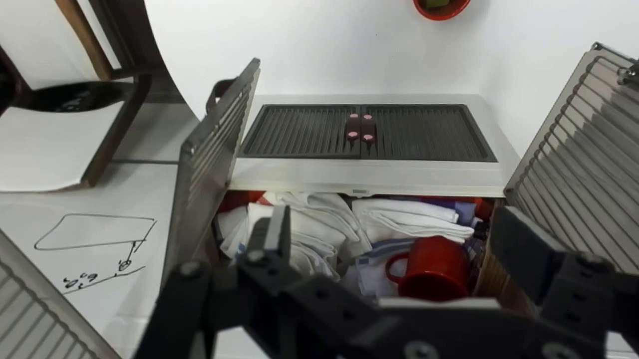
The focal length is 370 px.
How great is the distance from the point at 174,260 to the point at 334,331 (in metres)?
0.275

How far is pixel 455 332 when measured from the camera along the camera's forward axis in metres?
0.088

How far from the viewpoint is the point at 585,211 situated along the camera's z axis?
0.335m

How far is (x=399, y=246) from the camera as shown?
50.7 centimetres

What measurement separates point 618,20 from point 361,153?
50.0 centimetres

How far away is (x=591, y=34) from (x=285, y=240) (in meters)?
0.755

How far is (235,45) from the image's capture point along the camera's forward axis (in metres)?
0.725

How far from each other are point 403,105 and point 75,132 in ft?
3.498

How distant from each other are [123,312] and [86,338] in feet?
0.244

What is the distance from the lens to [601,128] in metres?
0.326

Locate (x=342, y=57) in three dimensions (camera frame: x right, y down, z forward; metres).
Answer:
(0.044, -0.240, 0.713)

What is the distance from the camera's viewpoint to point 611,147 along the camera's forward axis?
31.3cm

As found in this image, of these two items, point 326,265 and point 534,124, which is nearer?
point 326,265

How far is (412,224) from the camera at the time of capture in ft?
1.606

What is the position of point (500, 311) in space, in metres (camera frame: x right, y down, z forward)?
(0.047, 0.035, 0.096)

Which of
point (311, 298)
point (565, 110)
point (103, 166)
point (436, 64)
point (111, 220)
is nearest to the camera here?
point (311, 298)

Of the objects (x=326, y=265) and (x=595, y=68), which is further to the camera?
(x=326, y=265)

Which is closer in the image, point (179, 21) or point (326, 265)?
point (326, 265)

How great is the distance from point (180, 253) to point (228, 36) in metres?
0.524

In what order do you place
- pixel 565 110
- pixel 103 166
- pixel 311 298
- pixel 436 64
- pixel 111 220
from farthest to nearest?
1. pixel 103 166
2. pixel 111 220
3. pixel 436 64
4. pixel 565 110
5. pixel 311 298

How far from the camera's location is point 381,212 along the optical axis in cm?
49.6

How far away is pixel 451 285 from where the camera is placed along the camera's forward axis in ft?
1.459

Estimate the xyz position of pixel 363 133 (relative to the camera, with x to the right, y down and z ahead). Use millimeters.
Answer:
(72, -77, 607)
